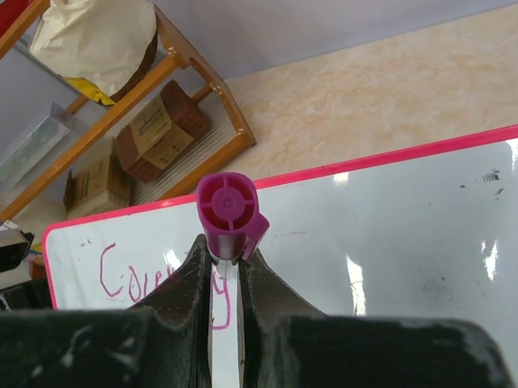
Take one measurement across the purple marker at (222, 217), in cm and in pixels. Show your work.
Real size ≈ 1.4 cm
Edges: (202, 224), (258, 207)
Size in the image = √((258 - 202)² + (224 - 207)²) = 59 px
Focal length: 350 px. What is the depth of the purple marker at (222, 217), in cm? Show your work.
Depth = focal length × real size / size in the image = 350 × 1.4 / 59 = 8.3 cm
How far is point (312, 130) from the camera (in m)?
0.462
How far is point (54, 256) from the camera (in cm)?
33.6
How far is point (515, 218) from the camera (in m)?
0.150
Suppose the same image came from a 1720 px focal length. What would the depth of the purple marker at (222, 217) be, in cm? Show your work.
Depth = focal length × real size / size in the image = 1720 × 1.4 / 59 = 40.8 cm
